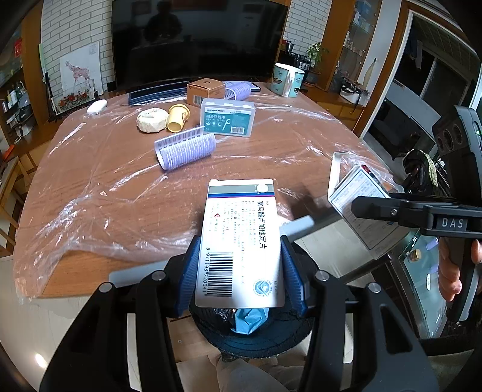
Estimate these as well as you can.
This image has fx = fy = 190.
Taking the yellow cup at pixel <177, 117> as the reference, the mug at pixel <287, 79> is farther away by 13.8 centimetres.
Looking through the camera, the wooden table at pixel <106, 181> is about 19.2 centimetres away.
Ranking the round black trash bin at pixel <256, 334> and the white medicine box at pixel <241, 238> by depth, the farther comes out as the round black trash bin.
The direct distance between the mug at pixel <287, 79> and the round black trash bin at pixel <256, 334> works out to 61.5 centimetres.
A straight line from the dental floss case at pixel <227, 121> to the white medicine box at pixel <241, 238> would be 20.2 centimetres long.
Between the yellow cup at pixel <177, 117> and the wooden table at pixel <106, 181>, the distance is 14.3 centimetres.
